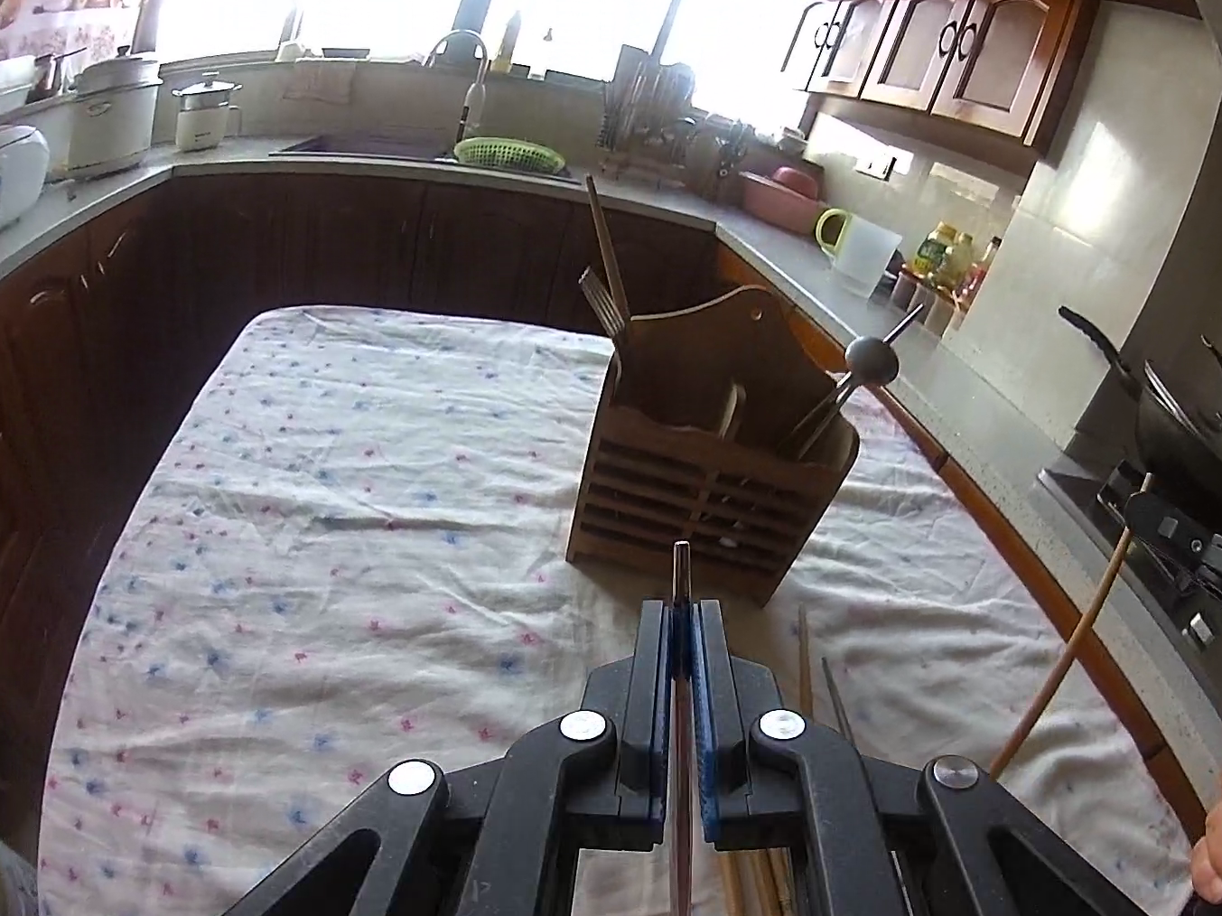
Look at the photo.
Prompt: Measure the width of the slatted wooden utensil holder from the image.
Response: About 6.1 inches, judging by the image.

Prompt: Please report the distance between the lens and the slatted wooden utensil holder.
Response: The slatted wooden utensil holder sits about 13.2 inches away.

